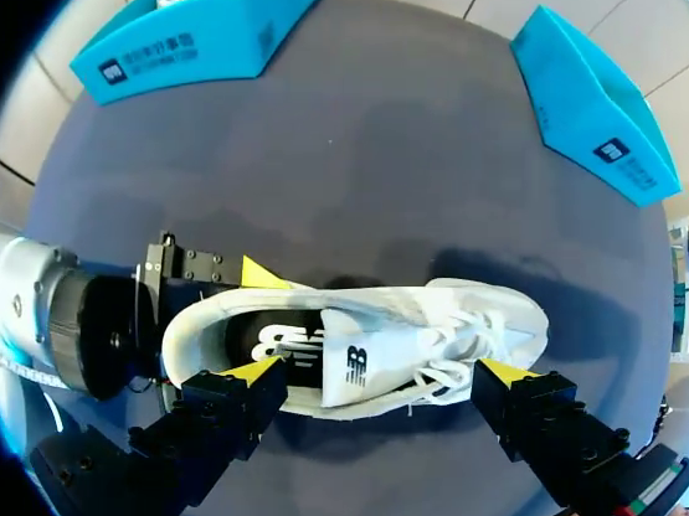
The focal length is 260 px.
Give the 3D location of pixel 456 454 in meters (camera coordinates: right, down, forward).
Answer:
(0.110, 0.209, 0.200)

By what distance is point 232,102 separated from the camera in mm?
257

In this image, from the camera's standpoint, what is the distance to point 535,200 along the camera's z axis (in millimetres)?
257

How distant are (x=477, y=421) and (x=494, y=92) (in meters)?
0.442

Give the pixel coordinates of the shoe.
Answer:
[364, 346]

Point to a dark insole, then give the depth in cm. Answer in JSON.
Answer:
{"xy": [277, 334], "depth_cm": 17.6}

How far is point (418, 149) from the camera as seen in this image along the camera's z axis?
0.256m

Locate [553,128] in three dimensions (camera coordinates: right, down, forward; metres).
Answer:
(0.289, -0.194, 0.251)

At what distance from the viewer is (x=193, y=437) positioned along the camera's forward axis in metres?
0.050

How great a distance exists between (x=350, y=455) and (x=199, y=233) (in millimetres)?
257

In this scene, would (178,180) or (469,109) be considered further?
(469,109)

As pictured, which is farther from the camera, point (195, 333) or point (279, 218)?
point (279, 218)

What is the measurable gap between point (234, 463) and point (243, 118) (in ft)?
1.207

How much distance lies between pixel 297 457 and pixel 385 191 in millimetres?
273

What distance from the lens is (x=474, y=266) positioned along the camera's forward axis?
0.237m

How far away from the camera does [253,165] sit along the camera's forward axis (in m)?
0.243

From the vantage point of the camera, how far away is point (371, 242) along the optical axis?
23.5 cm

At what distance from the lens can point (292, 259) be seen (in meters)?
0.228

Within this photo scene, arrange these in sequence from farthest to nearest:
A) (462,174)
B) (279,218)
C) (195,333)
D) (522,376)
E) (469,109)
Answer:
(469,109) → (462,174) → (279,218) → (195,333) → (522,376)
